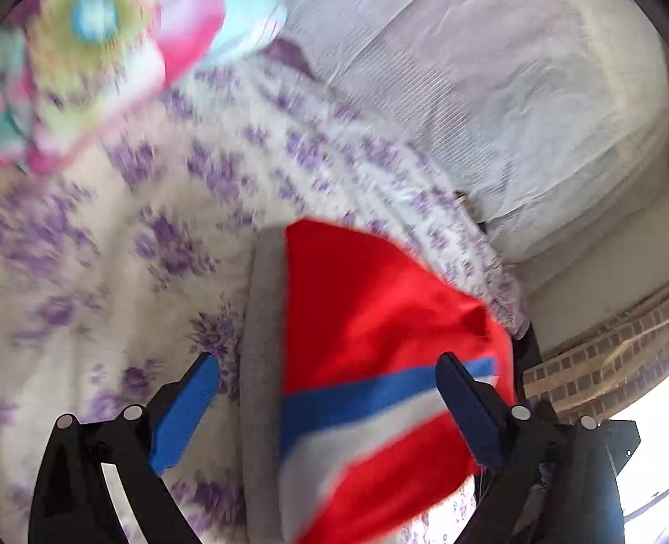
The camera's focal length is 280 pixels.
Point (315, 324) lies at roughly 12.7 cm from the camera.
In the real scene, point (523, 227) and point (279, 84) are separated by 61.4 cm, point to point.
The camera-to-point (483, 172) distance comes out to 45.8 cm.
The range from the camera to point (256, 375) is 13.4 cm.
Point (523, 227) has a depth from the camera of 56.3 cm.
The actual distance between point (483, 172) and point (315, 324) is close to 49.7 cm.
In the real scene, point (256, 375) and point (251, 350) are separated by 1.5 cm, point to point.
